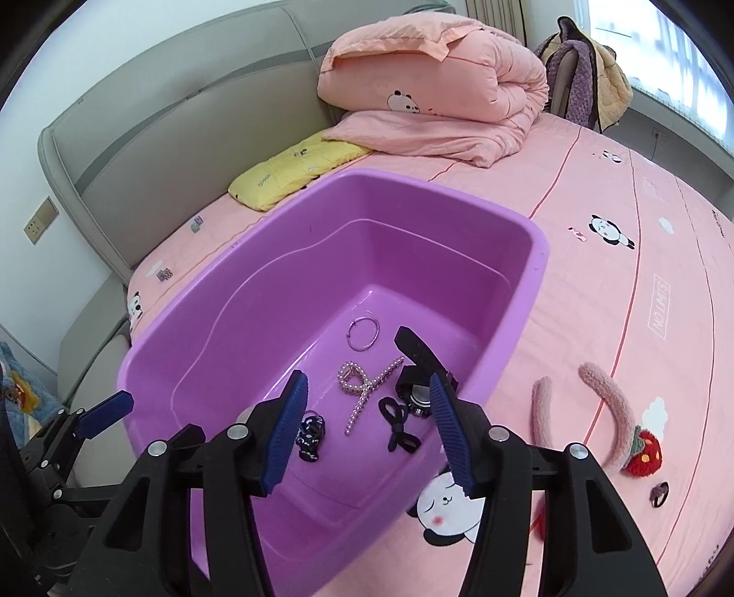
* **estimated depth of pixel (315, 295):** 36.5 cm
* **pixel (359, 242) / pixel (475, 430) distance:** 32.4 cm
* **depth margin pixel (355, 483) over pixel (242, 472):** 21.3 cm
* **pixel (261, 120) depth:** 69.9 cm
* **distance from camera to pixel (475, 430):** 8.2 cm
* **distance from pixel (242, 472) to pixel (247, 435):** 1.3 cm
